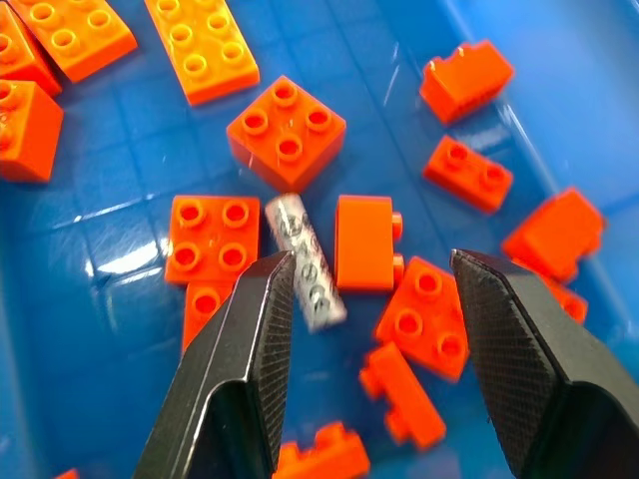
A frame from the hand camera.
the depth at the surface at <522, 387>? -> approx. 0.068 m
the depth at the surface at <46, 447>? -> approx. 0.120 m
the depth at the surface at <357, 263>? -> approx. 0.132 m
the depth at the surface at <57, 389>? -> approx. 0.125 m
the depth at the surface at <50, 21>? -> approx. 0.153 m
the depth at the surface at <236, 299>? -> approx. 0.075 m
